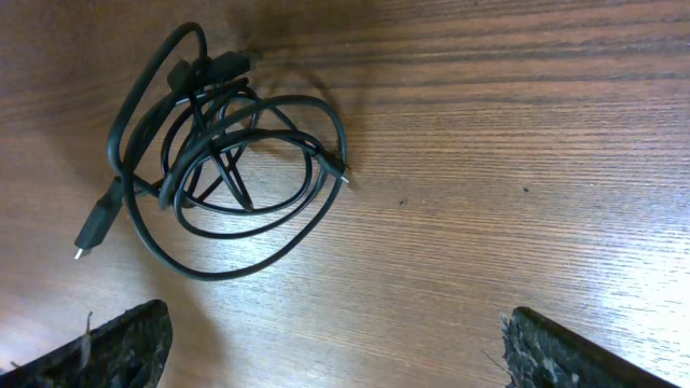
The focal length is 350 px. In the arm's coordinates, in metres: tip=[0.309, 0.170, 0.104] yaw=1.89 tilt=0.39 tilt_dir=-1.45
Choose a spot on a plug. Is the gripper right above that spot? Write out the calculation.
Plug: pixel (106, 208)
Spot straight below the gripper: (419, 191)
Error right in the picture ~ -0.119 m
Error up in the picture ~ 0.007 m, after correcting for the viewing angle (in raw pixels, the point is below the landing spot)
Picture right, in the arm's axes = (cos(yaw), sin(yaw)) = (cos(1.89), sin(1.89)) = (-0.314, 0.949)
Picture up, in the arm's axes = (-sin(yaw), cos(yaw)) = (-0.949, -0.314)
Move = error right * picture right + error up * picture up = -0.119 * (-0.314, 0.949) + 0.007 * (-0.949, -0.314) = (0.031, -0.115) m
New position = tip + move = (0.309, 0.170) + (0.031, -0.115) = (0.340, 0.055) m
Distance to move = sqrt(0.031**2 + (-0.115)**2) = 0.119 m
Lined up (within 0.02 m)? 0.119 >= 0.02, so no
